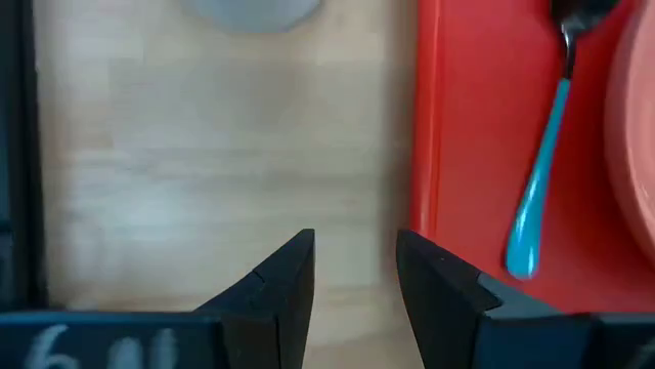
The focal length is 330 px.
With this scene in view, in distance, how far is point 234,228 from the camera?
177 mm

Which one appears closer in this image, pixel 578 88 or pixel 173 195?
pixel 173 195

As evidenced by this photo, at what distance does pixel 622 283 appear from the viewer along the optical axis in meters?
0.207

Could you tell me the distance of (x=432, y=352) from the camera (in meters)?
0.080

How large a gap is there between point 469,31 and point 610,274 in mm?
174

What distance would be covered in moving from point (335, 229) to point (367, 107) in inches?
2.76

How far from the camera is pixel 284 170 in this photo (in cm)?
17.9

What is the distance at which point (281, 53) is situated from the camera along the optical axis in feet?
0.580

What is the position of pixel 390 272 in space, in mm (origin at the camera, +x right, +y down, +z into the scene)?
(35, 48, 190)

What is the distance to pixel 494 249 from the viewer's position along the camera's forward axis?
194 mm

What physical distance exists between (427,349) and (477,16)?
184 mm

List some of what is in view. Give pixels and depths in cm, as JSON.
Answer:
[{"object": "spoon", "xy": [540, 175], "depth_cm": 19.4}]

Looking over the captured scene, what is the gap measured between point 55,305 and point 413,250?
0.184 meters

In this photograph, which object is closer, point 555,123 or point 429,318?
point 429,318

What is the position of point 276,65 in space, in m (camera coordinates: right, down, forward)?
(-0.028, -0.065, 0.177)

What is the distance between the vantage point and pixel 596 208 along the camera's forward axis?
0.202 meters

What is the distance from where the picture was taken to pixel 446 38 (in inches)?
7.33

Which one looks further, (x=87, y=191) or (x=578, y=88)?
(x=578, y=88)
